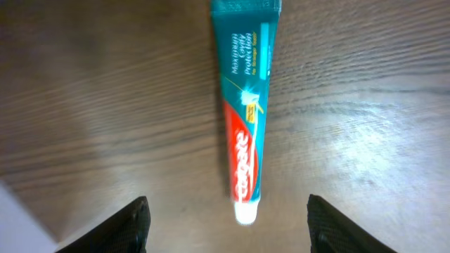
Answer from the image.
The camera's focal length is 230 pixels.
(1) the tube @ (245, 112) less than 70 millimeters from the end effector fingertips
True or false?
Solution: True
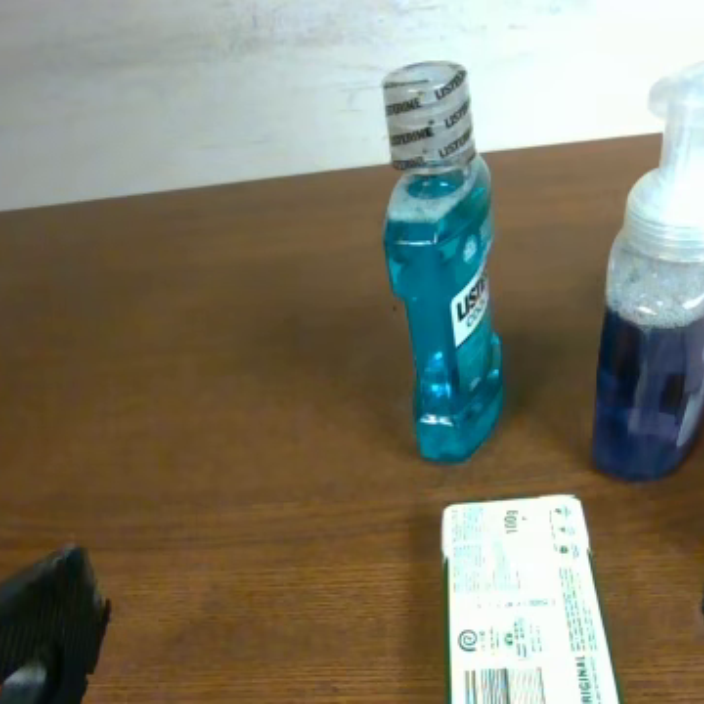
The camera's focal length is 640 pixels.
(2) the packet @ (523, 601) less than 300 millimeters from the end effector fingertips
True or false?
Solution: True
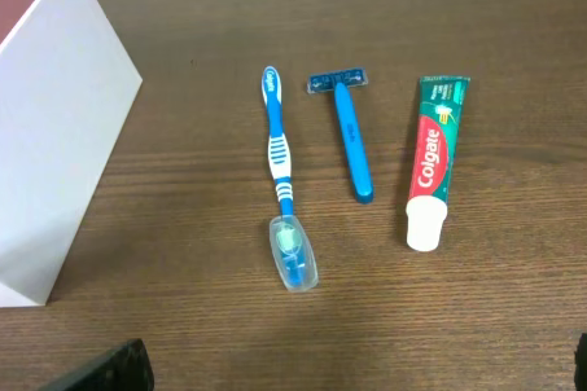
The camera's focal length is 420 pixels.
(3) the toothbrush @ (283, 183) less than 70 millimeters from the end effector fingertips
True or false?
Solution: False
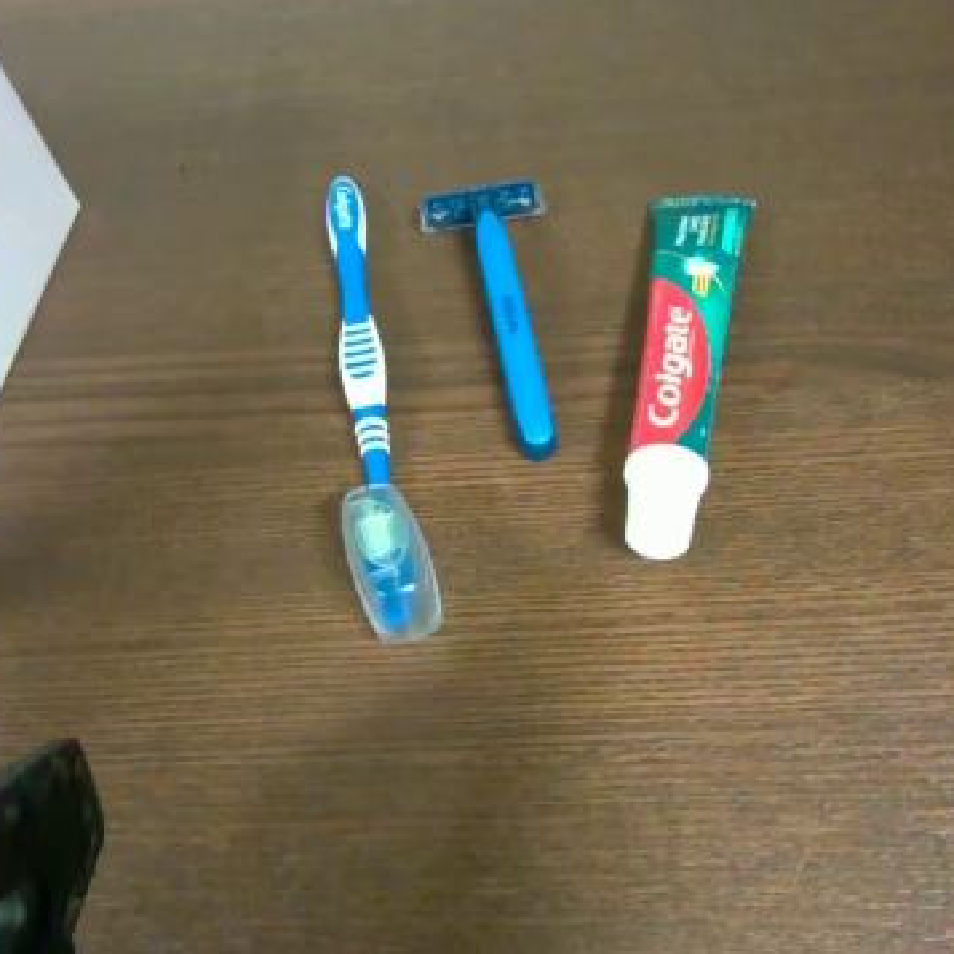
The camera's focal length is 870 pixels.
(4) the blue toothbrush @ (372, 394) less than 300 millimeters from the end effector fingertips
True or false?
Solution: True
